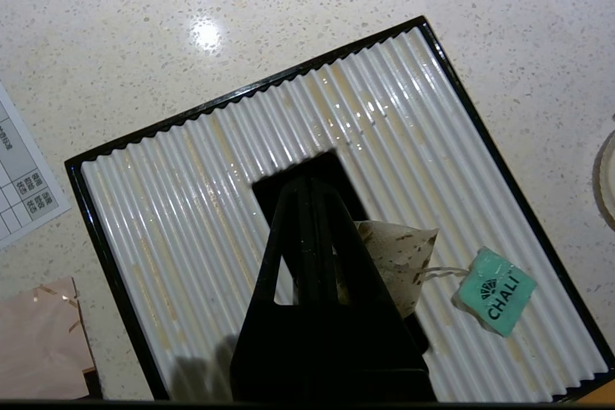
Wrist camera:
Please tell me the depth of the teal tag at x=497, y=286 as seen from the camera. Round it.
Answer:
~0.11 m.
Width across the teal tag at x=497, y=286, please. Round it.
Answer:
~0.02 m.
